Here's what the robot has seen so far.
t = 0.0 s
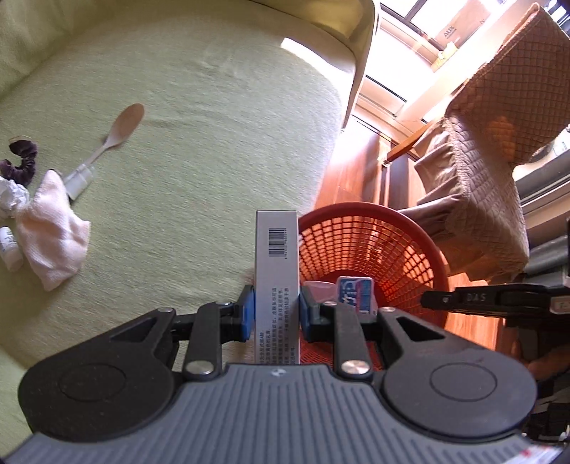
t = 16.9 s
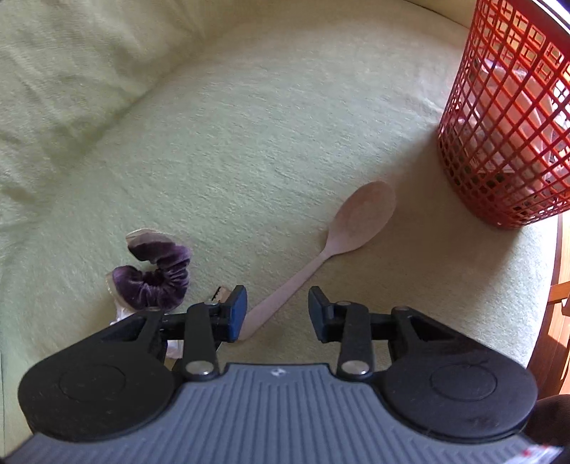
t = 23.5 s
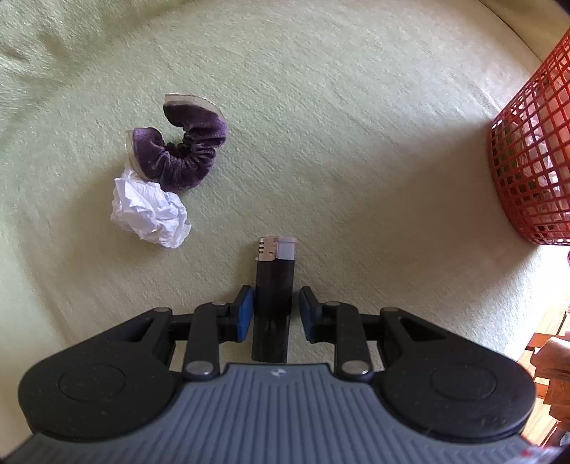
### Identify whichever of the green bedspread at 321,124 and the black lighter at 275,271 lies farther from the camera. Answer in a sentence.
I'd go with the green bedspread.

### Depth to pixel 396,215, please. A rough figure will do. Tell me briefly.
Somewhere near 17 centimetres.

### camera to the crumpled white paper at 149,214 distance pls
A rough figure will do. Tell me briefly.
Estimated at 13 centimetres.

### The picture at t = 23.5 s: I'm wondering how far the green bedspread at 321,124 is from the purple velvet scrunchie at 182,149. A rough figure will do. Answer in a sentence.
It's about 10 centimetres.

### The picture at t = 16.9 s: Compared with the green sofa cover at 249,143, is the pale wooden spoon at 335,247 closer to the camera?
Yes

